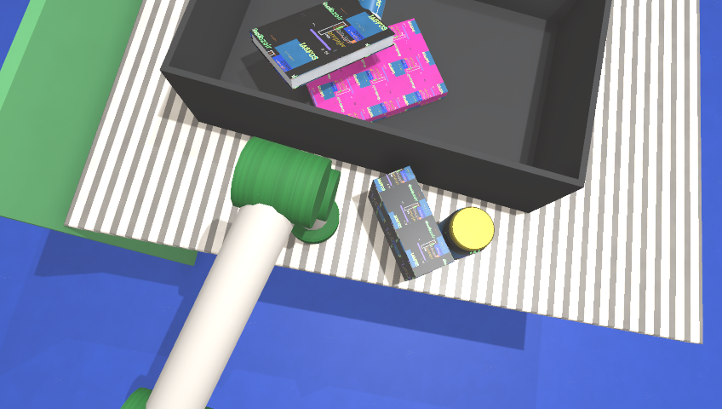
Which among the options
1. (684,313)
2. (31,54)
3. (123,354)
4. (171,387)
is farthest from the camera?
(123,354)

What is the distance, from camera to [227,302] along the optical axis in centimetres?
36.3

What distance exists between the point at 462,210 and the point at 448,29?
15.75 inches

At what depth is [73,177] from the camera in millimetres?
702

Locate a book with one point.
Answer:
[321,40]

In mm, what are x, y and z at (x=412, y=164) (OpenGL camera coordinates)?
(81, 63, -663)

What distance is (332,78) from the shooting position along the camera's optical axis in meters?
0.748

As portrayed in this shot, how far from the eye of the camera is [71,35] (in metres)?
0.637

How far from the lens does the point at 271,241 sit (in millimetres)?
365

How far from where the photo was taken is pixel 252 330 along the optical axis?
1.316 m

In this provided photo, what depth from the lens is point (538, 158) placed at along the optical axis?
2.427 feet

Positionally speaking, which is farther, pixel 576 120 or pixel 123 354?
pixel 123 354

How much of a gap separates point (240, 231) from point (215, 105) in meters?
0.355

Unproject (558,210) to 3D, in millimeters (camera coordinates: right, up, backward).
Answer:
(348, -10, -745)

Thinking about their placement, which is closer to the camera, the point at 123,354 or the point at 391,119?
the point at 391,119

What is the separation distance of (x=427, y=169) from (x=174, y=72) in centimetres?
39.2

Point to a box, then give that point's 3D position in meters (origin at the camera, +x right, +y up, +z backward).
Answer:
[409, 224], at (0.070, -0.029, -0.618)

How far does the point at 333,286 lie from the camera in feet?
4.461

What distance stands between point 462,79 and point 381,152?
25.8cm

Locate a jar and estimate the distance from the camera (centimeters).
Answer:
(467, 231), 60.3 centimeters
